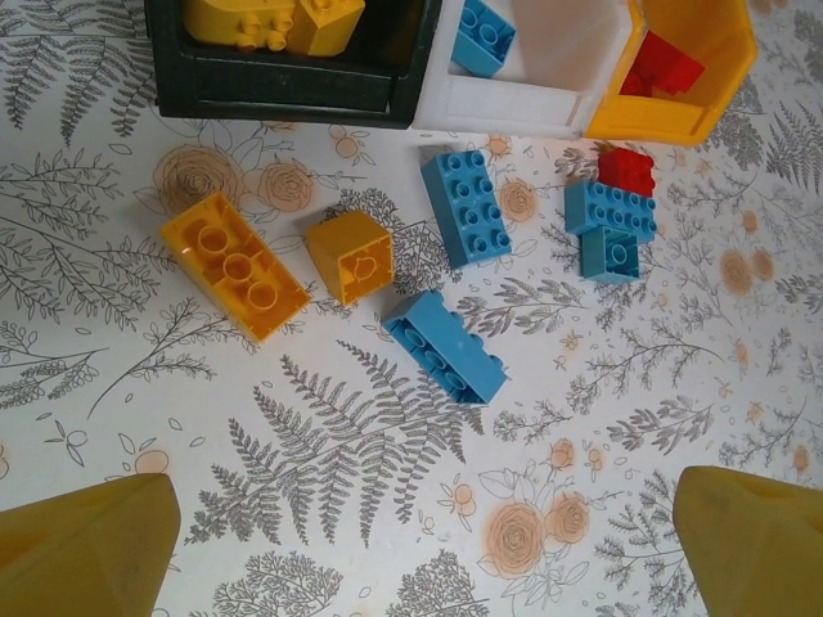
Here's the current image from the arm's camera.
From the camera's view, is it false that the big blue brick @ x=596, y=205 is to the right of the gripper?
no

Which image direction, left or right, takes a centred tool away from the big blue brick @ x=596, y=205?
left

